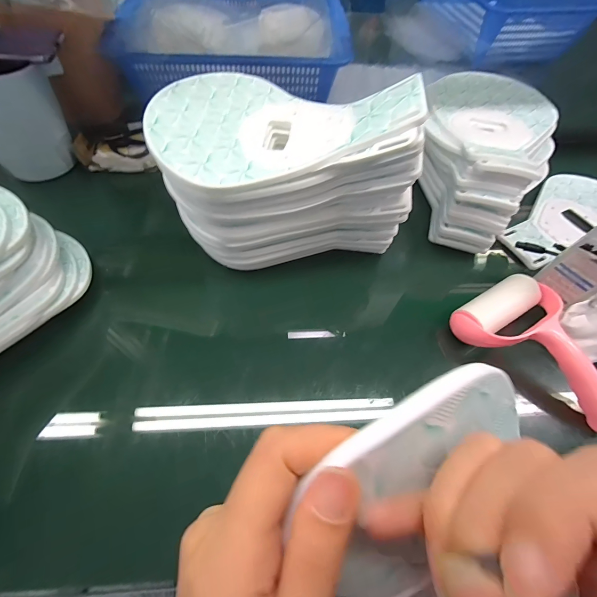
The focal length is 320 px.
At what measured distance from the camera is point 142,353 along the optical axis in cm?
114.1

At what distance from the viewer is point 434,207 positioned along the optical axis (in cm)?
47.4

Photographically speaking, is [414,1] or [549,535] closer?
[549,535]

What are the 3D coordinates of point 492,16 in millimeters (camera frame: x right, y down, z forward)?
(392, -569, 636)

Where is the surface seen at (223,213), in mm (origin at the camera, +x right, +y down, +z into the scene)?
(-72, -81, 299)

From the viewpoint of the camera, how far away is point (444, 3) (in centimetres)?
73.7

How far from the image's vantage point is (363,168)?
0.959ft

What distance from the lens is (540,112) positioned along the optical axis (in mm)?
438

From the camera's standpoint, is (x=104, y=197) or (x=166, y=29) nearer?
(x=166, y=29)

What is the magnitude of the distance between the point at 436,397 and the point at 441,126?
437mm

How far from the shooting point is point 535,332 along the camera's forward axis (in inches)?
12.72

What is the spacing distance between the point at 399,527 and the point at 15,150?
0.63 meters

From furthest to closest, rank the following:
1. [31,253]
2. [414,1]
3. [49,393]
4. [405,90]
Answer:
[414,1]
[49,393]
[31,253]
[405,90]

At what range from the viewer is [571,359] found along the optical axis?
12.30 inches

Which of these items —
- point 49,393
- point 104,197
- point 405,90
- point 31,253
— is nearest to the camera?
point 405,90

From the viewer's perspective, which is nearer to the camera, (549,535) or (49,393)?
(549,535)

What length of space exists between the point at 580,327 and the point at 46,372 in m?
0.63

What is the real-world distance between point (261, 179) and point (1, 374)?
0.36 m

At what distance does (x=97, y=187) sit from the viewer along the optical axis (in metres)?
0.65

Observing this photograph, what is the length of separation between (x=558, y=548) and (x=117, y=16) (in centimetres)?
76.3

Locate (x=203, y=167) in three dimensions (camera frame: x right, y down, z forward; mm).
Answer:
(-84, -116, 279)

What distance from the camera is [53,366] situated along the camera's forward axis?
40.3 centimetres

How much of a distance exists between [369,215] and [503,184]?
155 millimetres
